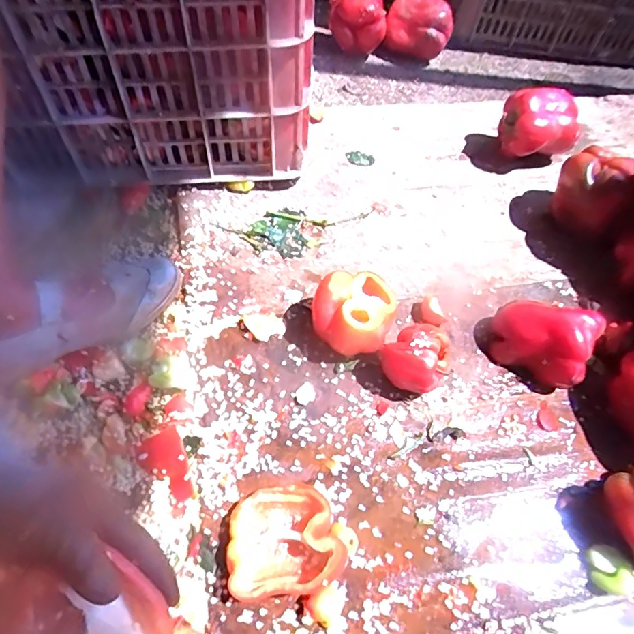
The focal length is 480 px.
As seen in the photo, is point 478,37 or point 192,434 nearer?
point 192,434

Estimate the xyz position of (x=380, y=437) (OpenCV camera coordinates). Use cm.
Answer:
(6.5, 12.2, 48.2)

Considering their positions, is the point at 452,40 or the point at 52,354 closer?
the point at 52,354

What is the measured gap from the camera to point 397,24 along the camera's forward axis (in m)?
0.861

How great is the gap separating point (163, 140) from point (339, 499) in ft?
1.545

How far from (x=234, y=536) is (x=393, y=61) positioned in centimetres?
88.1

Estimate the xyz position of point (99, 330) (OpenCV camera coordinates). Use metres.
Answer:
(-0.230, 0.014, 0.503)

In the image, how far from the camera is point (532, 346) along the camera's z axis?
51.3cm

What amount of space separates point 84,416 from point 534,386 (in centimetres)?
48.2

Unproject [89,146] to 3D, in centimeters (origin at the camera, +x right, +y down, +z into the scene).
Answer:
(-28.2, -21.1, 59.0)

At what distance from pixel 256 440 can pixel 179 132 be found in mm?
382

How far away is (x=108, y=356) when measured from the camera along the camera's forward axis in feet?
1.671

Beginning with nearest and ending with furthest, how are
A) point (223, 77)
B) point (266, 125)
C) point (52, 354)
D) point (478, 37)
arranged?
point (52, 354)
point (223, 77)
point (266, 125)
point (478, 37)

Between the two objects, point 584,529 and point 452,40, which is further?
point 452,40

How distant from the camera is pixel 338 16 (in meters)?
0.874

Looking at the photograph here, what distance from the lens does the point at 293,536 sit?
0.402 metres

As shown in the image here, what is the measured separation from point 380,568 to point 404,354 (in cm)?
19.5

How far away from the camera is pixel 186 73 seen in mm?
526

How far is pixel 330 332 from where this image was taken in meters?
0.501

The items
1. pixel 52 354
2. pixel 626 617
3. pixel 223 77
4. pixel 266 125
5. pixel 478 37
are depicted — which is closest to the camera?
pixel 626 617

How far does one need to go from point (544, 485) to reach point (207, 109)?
1.795 feet

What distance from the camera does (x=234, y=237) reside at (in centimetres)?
61.7

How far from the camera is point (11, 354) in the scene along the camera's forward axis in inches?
18.04
